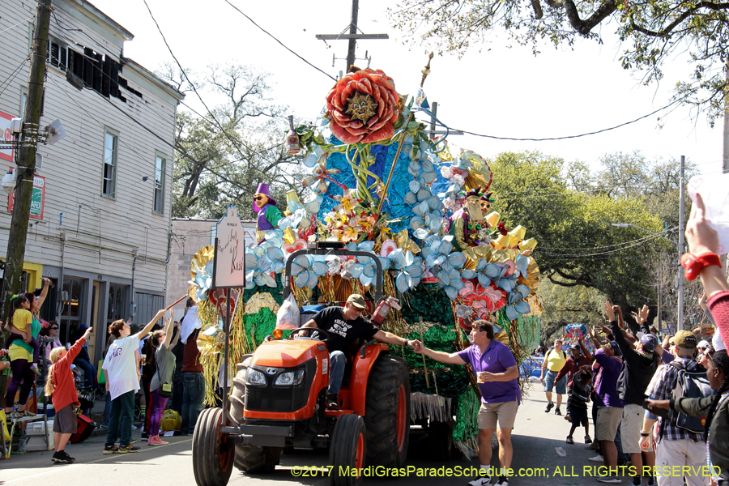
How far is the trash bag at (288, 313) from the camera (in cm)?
726.6
